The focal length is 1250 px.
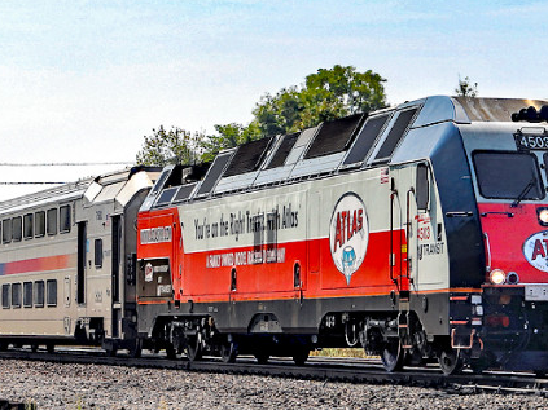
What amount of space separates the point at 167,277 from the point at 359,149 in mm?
7750

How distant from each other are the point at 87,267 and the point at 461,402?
16758 mm

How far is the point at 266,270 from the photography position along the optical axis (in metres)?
22.7

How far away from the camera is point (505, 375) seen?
18953 millimetres

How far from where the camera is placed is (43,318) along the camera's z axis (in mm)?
33382

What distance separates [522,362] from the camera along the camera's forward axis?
57.9ft

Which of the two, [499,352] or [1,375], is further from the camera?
[1,375]

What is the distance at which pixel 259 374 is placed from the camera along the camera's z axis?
21936 mm

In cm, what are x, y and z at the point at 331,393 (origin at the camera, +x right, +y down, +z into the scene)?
(81, 269, 1775)

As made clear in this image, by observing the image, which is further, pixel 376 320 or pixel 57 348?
pixel 57 348

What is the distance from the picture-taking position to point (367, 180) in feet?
64.9

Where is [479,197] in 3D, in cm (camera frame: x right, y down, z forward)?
(289, -11, 1769)

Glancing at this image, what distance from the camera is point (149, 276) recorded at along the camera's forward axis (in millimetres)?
27881

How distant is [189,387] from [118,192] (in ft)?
35.0

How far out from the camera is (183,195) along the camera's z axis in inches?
1052

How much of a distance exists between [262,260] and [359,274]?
3.43 meters

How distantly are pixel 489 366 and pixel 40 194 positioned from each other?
1970 cm

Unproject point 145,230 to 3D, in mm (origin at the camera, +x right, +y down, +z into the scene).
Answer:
(-2889, 585, 28150)

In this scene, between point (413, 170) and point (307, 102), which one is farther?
point (307, 102)

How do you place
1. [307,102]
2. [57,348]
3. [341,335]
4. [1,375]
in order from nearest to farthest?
[341,335] → [1,375] → [57,348] → [307,102]

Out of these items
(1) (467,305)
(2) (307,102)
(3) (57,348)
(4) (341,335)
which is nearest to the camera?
(1) (467,305)

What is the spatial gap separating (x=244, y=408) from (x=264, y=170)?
7457 mm

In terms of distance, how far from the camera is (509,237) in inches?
694
